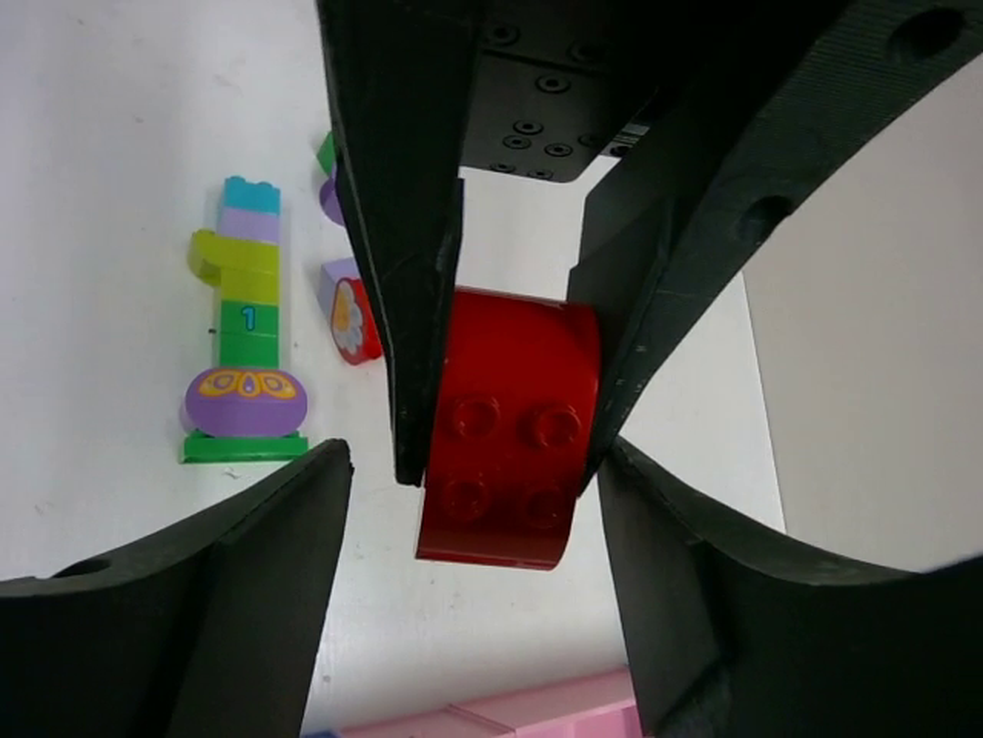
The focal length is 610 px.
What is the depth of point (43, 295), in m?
0.32
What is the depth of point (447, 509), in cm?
12.4
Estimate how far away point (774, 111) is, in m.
0.08
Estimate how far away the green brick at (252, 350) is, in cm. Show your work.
Actual size: about 3.0 cm
Opposite edges: (219, 348), (277, 352)
Size in the image = sqrt((277 - 219)^2 + (352 - 348)^2) = 58 px
Depth = focal length * actual size / size in the image = 610 * 3.0 / 58 = 31.6 cm
